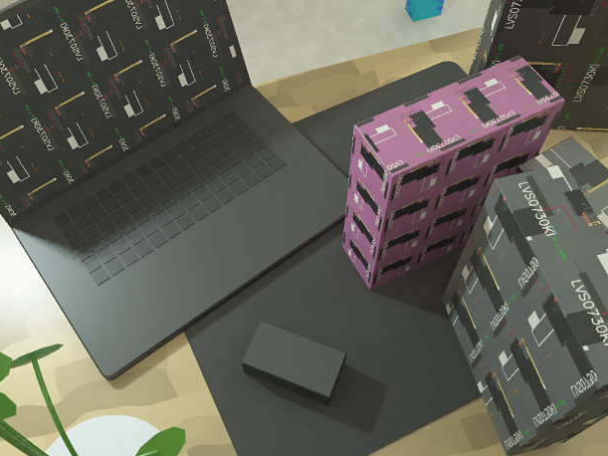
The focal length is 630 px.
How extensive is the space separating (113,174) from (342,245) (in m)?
0.29

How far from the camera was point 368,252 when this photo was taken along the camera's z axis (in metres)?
0.64

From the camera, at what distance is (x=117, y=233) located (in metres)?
0.71

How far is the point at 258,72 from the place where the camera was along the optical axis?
2.03 metres

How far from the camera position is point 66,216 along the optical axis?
0.73m

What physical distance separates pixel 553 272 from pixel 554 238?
0.092 feet

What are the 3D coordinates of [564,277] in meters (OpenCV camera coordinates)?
(0.181, 0.034, 0.451)

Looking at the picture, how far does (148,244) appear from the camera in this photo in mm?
706

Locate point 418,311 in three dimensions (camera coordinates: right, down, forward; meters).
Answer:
(0.121, 0.088, 0.677)

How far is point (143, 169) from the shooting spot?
760 millimetres

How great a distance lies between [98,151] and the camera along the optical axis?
74.4 centimetres

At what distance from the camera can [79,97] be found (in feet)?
2.29

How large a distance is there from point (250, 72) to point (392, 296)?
1.49 m

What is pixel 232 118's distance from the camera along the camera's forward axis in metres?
0.80

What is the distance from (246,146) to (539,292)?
421 mm

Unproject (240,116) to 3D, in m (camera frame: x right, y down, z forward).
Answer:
(-0.082, -0.143, 0.803)
